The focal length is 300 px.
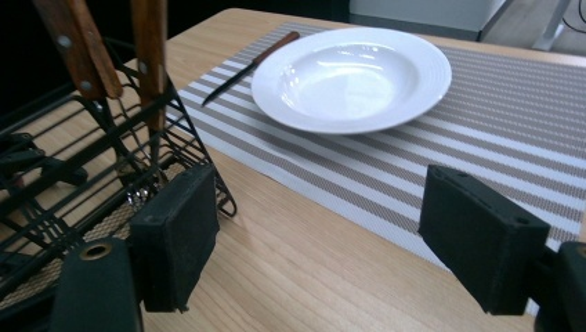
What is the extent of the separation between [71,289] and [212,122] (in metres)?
0.326

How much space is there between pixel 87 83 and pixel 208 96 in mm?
223

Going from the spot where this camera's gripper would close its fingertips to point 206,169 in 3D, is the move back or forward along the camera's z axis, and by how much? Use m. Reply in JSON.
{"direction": "back", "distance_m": 0.022}

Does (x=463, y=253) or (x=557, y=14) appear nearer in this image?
(x=463, y=253)

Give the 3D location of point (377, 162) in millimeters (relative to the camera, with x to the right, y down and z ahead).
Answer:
(79, -3, 277)

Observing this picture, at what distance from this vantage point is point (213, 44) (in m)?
0.528

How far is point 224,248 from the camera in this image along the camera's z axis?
0.795 feet

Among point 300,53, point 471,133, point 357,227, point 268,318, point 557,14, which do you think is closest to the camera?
point 268,318

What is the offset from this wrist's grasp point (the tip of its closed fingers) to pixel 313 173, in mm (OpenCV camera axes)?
(10, 1, 169)

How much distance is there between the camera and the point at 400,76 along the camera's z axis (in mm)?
343

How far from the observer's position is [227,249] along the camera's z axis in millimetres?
241

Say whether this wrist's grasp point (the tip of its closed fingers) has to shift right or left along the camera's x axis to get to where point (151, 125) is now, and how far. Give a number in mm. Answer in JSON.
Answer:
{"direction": "left", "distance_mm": 92}

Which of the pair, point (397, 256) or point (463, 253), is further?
point (397, 256)

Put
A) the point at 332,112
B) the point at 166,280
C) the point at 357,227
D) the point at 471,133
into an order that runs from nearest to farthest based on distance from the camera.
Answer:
the point at 166,280 < the point at 357,227 < the point at 471,133 < the point at 332,112

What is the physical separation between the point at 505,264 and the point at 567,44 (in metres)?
1.947

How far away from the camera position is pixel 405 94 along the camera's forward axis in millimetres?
317

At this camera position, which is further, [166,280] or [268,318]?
[268,318]

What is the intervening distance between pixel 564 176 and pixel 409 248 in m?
0.142

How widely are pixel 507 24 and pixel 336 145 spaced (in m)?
1.889

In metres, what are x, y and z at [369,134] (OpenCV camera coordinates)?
(0.078, -0.031, 0.305)

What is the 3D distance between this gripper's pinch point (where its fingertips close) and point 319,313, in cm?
12.5

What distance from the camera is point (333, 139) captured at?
1.014ft

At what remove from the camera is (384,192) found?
0.830 feet

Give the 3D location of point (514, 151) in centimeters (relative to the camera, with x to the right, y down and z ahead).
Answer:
(19.5, -1.2, 26.1)

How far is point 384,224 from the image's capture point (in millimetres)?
233

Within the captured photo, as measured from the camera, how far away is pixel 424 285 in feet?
0.652

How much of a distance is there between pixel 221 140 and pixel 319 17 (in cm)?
134.5
